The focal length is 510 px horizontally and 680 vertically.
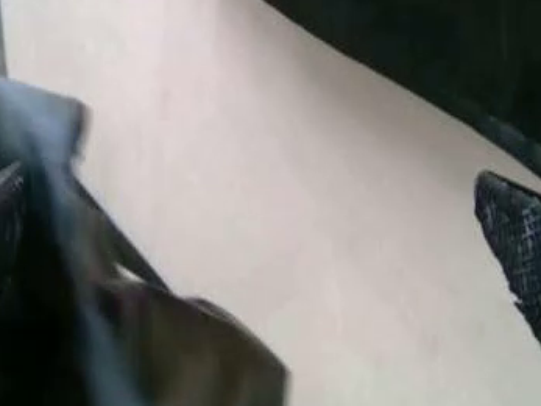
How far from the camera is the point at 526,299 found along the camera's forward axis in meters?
0.113

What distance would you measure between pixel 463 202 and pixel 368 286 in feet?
0.321

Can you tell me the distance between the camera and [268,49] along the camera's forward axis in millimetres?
400

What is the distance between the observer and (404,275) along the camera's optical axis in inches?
15.00

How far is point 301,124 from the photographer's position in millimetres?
401

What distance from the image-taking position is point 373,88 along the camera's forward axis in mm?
354

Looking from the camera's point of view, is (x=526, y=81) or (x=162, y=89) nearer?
(x=526, y=81)

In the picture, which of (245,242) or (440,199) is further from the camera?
(245,242)

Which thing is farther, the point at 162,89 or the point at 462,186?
the point at 162,89

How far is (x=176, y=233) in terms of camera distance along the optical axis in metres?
0.568

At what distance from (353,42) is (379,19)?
0.062 ft

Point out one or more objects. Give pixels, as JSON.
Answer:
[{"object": "bag", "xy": [50, 181]}]

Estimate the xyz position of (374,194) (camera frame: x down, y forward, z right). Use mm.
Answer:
(-5, 376, 73)

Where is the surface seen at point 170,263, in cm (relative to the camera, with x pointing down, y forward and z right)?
(5.3, 59.8, -12.0)

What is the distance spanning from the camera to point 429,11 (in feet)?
0.871

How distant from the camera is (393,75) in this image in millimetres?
288

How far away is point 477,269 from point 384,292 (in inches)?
2.94

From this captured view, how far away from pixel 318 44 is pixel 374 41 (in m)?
0.088
